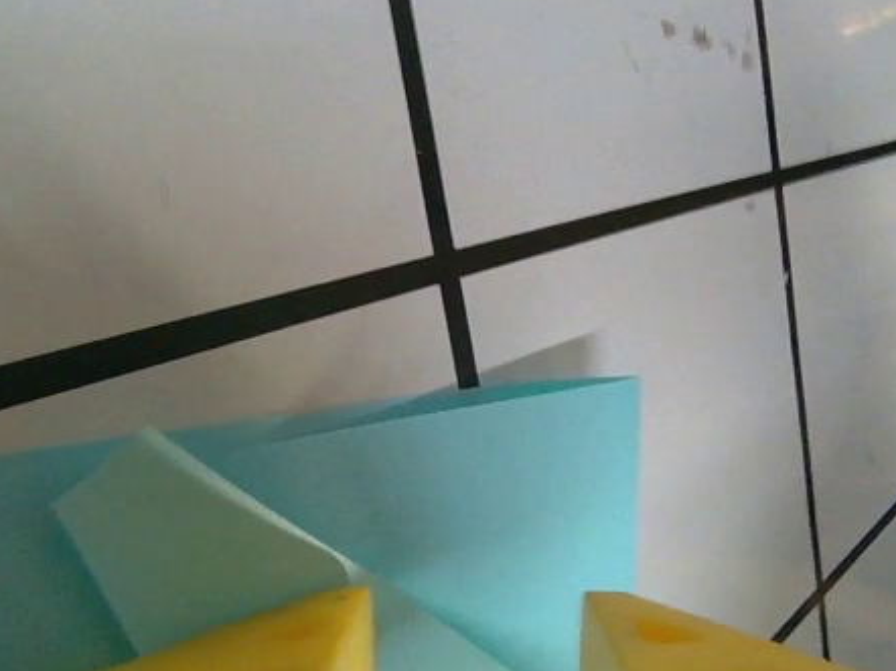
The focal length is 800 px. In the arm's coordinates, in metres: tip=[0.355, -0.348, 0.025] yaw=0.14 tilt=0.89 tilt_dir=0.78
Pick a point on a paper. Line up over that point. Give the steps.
Paper: pixel (487, 495)
Going straight down, the gripper lands at: (404, 604)
Offset right in the image ≈ 0.014 m
Offset up in the image ≈ 0.013 m
Image right, in the arm's axes = (cos(yaw), sin(yaw)) = (cos(0.14), sin(0.14)) = (0.990, 0.140)
Image up, in the arm's axes = (-sin(yaw), cos(yaw)) = (-0.140, 0.990)
Move = offset right · image right + offset up · image up = 0.014 · (0.990, 0.140) + 0.013 · (-0.140, 0.990) = (0.012, 0.015) m
Target = tip + move = (0.355, -0.348) + (0.012, 0.015) = (0.367, -0.333) m
Length of the move = √(0.012² + 0.015²) = 0.019 m
Already lined up (within 0.02 m)? 0.019 < 0.02, so yes
